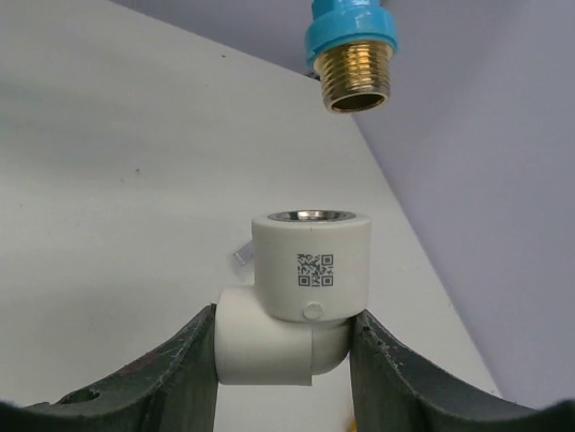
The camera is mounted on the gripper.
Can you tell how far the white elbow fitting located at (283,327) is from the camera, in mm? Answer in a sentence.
Along the camera's viewing axis, the white elbow fitting located at (283,327) is 126 millimetres out.
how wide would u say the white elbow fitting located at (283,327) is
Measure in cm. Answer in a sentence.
To grasp the white elbow fitting located at (283,327), the gripper must open about 4.6 centimetres.
